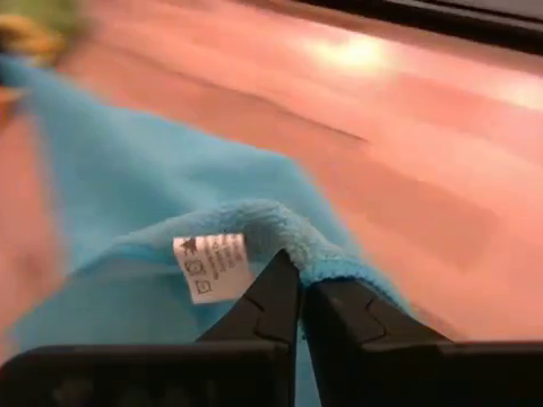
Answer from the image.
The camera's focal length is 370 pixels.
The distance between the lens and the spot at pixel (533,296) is 18.3 cm.
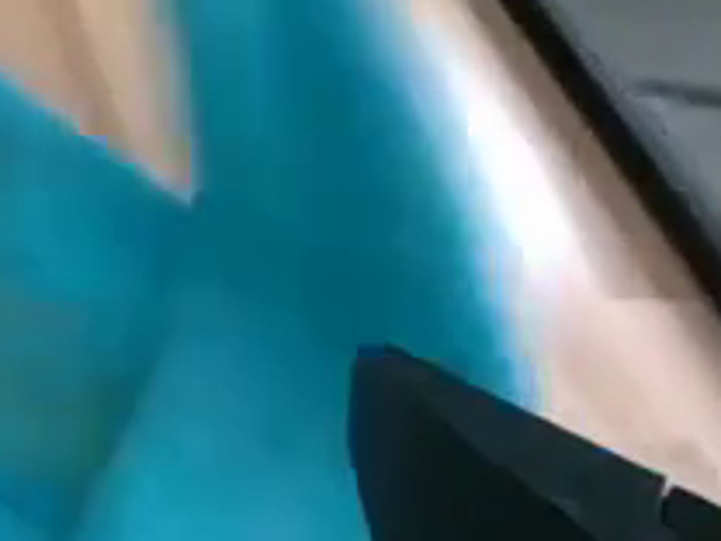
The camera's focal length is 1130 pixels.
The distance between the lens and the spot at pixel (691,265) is 47.0 cm.
